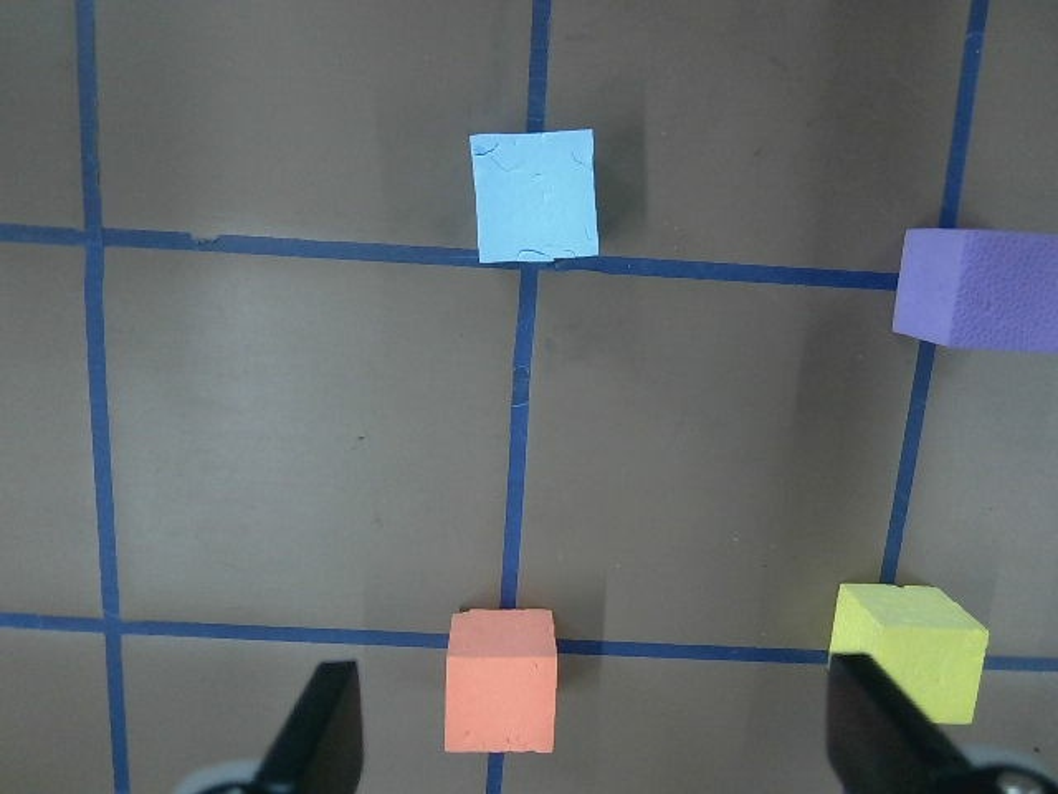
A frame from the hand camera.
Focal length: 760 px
**Question:** For a two-finger grasp, how wide is the resting blue block located at [534, 181]?
**Answer:** About 5.7cm, judging by the image.

**Question:** The resting blue block located at [534, 181] — depth?
**Answer:** I'd estimate 37.2cm.

